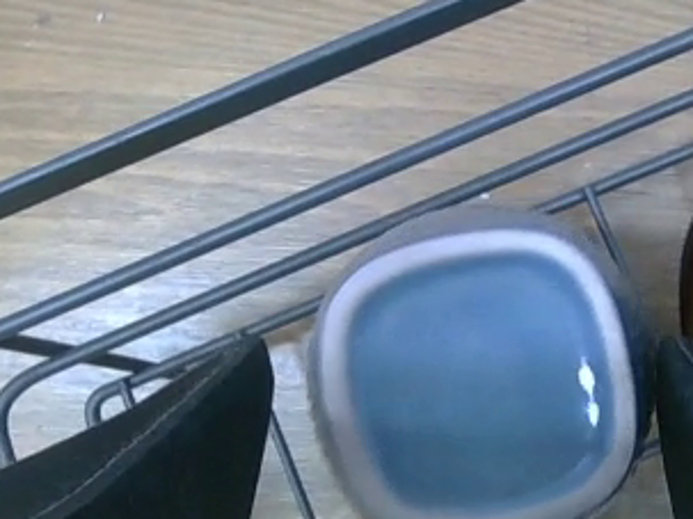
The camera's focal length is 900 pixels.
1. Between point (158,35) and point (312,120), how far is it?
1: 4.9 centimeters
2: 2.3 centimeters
1
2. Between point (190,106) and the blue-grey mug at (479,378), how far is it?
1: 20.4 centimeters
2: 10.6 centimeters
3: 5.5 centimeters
3
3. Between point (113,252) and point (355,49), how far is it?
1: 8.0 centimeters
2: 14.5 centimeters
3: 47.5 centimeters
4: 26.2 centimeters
2
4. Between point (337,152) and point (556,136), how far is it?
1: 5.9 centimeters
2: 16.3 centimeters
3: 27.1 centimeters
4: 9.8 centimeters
1
